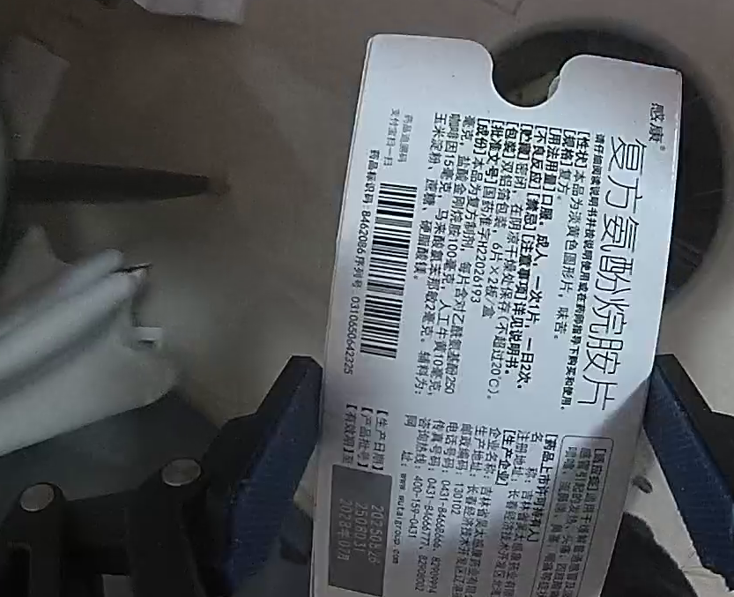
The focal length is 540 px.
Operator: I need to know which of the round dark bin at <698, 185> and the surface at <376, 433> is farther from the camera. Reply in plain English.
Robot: The farther one is the round dark bin at <698, 185>.
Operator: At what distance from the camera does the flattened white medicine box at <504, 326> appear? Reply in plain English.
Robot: Close to 11.0 cm.
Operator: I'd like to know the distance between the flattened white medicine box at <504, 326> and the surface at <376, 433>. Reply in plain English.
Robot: Looks like 3.8 cm.
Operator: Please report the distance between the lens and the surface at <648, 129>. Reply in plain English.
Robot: Around 10.1 cm.
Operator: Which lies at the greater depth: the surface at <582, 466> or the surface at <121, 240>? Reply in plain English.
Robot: It would be the surface at <121, 240>.
